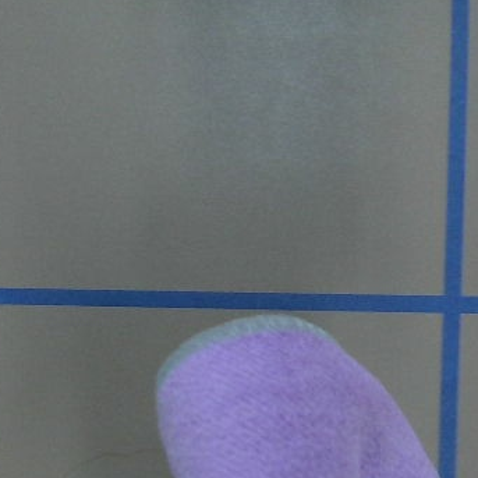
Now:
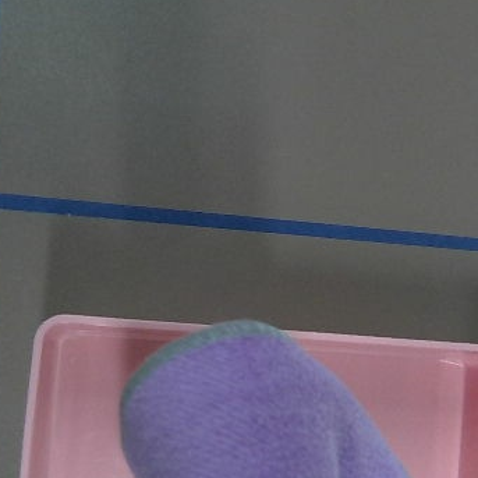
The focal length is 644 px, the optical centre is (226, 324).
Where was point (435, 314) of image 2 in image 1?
out of view
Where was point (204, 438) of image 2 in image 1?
moved
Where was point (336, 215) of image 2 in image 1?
out of view
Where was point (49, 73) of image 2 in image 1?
out of view
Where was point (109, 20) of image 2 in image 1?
out of view
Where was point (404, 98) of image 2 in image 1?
out of view
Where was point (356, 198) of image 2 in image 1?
out of view
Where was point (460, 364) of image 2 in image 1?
out of view
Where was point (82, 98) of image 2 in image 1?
out of view
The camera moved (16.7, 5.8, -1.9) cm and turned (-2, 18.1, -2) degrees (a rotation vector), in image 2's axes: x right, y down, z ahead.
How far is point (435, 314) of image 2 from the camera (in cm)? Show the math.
Match in image 1: out of view, so can't triangulate
Depth by eye ≈ 49.0 cm
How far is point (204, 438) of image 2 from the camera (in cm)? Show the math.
Match in image 1: it moved, so can't triangulate
Depth by eye ≈ 16.6 cm
